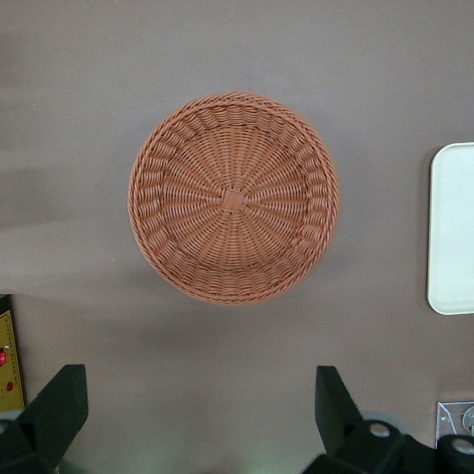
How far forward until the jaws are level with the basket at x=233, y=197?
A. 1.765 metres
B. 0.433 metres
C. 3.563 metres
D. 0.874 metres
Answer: B
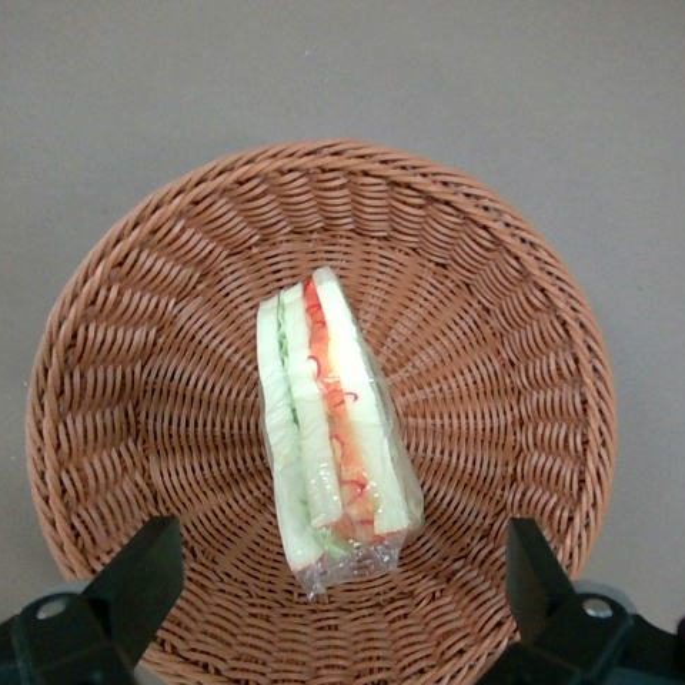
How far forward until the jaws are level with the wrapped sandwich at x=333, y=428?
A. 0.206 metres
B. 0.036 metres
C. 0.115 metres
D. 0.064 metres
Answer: D
